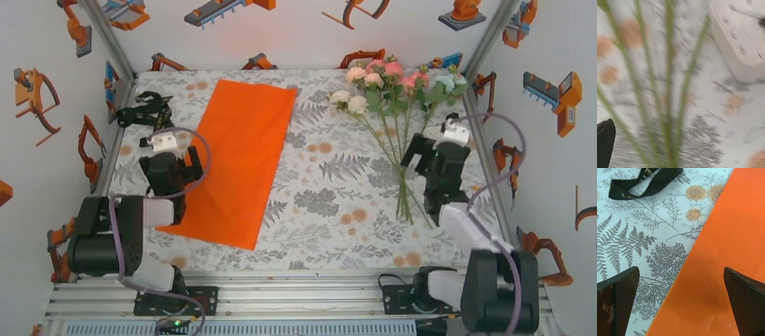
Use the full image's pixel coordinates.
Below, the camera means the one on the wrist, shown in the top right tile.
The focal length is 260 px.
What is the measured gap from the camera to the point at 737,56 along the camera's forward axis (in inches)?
9.25

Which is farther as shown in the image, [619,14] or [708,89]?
[619,14]

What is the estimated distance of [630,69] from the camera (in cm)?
28.5

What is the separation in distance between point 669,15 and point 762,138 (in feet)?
0.553

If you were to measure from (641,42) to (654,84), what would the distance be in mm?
53

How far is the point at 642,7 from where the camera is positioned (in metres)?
0.311

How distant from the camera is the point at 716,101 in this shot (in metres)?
0.256

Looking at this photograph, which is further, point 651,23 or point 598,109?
point 651,23

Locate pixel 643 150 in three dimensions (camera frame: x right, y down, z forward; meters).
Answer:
(-0.036, 0.065, 0.252)

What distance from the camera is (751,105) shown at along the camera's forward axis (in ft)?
0.814

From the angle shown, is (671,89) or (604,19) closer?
(671,89)

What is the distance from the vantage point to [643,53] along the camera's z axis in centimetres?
28.9

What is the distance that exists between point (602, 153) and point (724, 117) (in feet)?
0.470

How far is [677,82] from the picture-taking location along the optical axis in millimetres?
270

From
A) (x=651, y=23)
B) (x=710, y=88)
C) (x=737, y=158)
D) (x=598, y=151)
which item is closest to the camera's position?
(x=598, y=151)

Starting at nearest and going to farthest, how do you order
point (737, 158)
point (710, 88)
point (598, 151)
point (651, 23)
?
point (598, 151)
point (737, 158)
point (710, 88)
point (651, 23)

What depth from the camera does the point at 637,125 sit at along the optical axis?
0.262 metres

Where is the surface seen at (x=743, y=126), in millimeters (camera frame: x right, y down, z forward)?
(60, 41, 243)

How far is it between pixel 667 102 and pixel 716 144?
65 millimetres

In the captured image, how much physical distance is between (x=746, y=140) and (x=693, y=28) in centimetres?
13.4

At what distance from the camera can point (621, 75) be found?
0.284 meters

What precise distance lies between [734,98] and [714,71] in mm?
36

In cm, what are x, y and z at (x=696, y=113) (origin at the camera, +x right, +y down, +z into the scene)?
(1.6, 3.0, 25.5)
